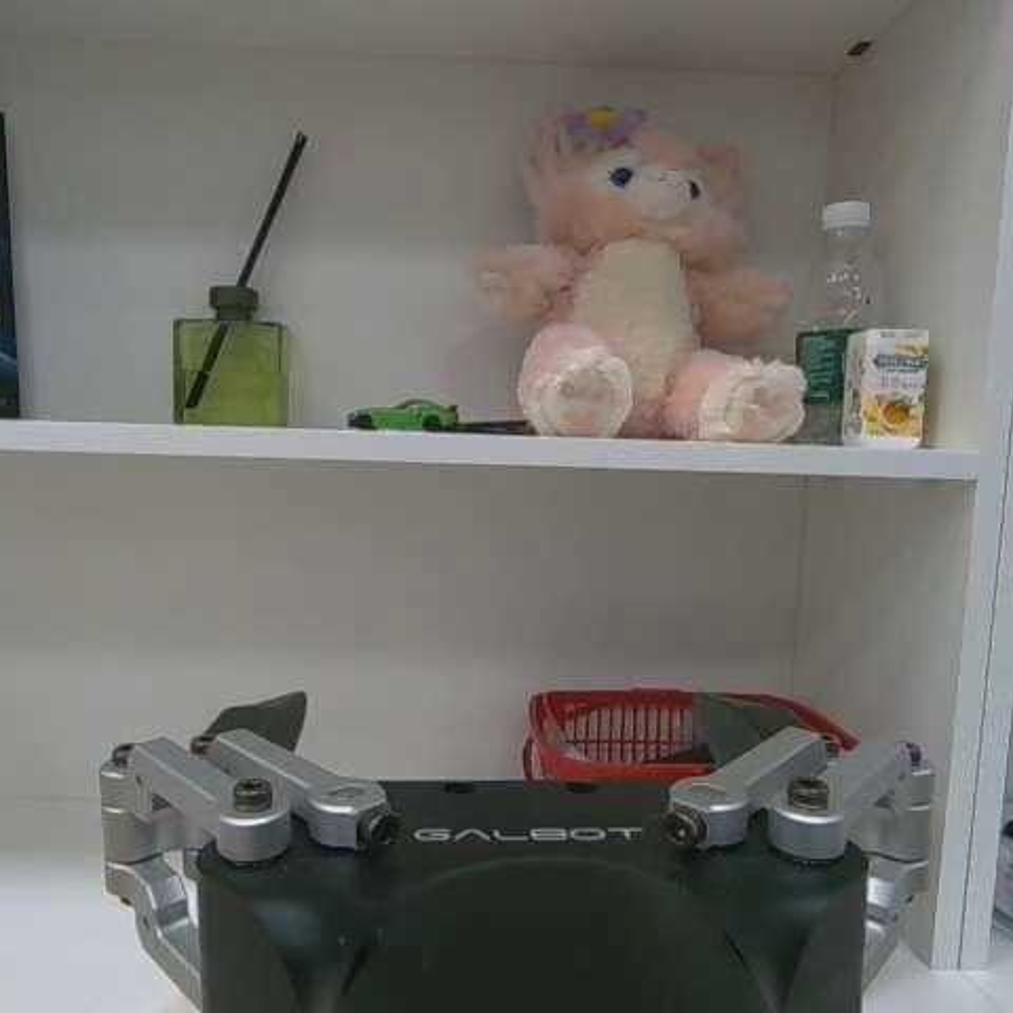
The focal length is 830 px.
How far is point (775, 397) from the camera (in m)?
0.547
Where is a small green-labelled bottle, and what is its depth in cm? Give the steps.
Location: (233, 353)
Opposite edges: (174, 355), (285, 355)
Span in pixels = 285 - 174 = 111 px
Real span ≈ 9.3 cm
Distance = focal length · real span / span in pixels = 830 · 9.3 / 111 = 69.5 cm
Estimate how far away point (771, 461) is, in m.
0.510
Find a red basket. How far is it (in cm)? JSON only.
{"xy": [589, 733], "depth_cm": 75.7}
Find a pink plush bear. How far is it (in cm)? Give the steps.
Location: (632, 283)
Opposite edges: (480, 275), (769, 275)
Span in pixels = 769 - 480 = 289 px
Real span ≈ 22.6 cm
Distance = focal length · real span / span in pixels = 830 · 22.6 / 289 = 64.9 cm
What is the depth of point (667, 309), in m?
0.619
